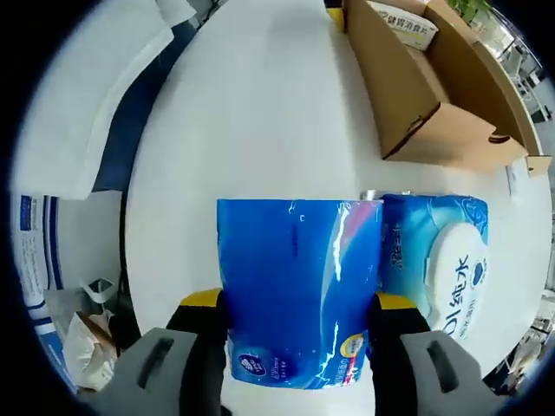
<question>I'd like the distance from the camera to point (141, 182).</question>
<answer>Looks like 16.8 cm.</answer>
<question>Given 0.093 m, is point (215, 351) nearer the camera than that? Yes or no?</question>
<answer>yes</answer>
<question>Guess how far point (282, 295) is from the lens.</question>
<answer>That's 7.5 cm.</answer>
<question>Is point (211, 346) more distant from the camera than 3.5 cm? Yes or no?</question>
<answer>yes</answer>
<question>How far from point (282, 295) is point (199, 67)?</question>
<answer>Straight line: 29.7 cm.</answer>
